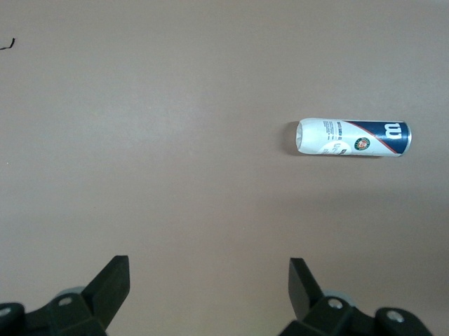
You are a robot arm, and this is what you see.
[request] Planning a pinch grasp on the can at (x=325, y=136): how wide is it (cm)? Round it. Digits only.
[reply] 7
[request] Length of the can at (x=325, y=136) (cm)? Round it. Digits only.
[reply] 22
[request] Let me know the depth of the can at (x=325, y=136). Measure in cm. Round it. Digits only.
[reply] 54
